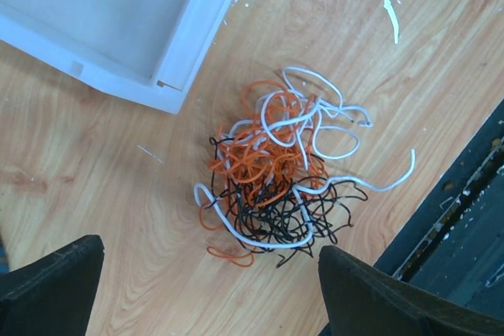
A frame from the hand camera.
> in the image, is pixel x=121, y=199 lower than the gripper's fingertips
No.
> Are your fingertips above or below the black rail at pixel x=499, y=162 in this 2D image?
In the 2D image, the fingertips are below the black rail at pixel x=499, y=162.
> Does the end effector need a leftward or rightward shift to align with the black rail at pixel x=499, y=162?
I'm going with right.
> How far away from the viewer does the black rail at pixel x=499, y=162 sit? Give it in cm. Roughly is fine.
Close to 30 centimeters.
